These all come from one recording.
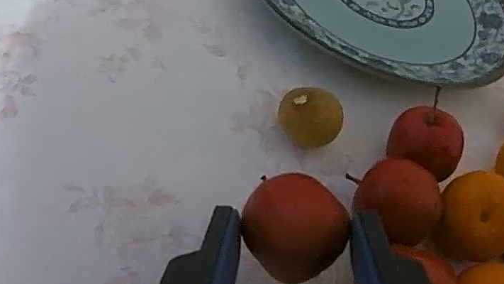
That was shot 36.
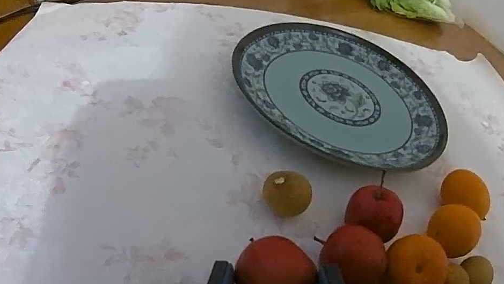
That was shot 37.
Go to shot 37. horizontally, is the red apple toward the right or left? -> Right
